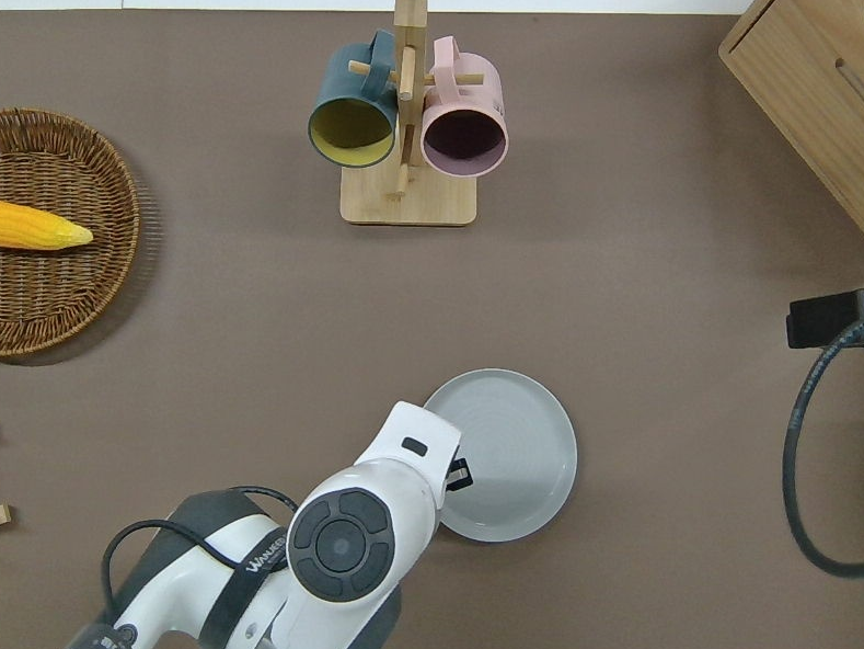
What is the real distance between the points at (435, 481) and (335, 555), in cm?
15.3
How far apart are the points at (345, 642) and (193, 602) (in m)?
0.109
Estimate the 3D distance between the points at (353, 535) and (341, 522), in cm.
1.1
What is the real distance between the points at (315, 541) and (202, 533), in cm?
10.2
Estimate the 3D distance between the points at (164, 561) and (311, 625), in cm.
11.3
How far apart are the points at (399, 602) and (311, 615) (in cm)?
8.1
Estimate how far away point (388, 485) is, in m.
0.525
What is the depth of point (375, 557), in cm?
48.2
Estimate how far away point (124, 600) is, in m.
0.493
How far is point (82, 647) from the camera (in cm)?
46.1
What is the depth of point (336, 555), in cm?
48.2
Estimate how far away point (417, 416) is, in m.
0.642
